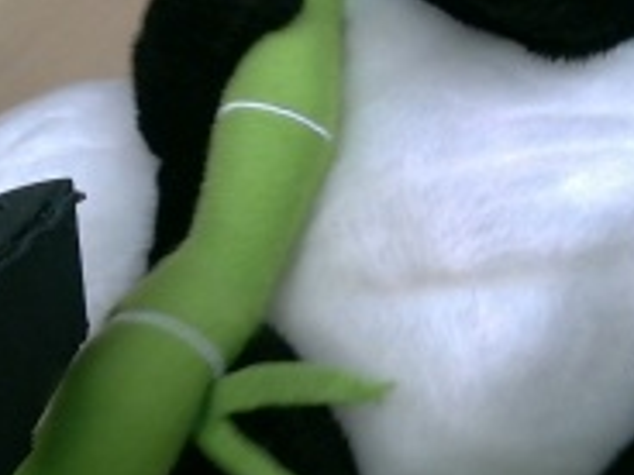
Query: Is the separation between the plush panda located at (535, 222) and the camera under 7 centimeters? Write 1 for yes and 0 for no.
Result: 0
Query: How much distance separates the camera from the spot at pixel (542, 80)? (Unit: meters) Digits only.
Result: 0.142
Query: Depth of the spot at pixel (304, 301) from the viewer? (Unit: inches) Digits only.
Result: 5.3
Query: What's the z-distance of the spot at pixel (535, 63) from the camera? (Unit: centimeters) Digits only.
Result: 14.3
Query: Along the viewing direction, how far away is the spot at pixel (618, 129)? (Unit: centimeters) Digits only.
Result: 13.9
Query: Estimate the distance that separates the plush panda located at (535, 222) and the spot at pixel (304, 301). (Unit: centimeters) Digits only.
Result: 4.3
